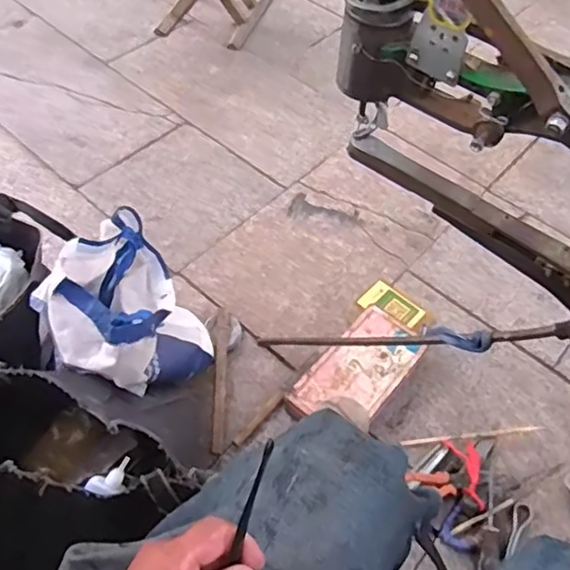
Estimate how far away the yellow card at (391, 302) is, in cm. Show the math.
Opposite edges: (364, 291), (425, 318)
Actual size: about 11.6 cm
Apparent size = sqrt((425 - 364)^2 + (318 - 291)^2) = 67 px
Focal length: about 600 px
Distance from the camera = focal length * actual size / apparent size = 600 * 11.6 / 67 = 103.9 cm
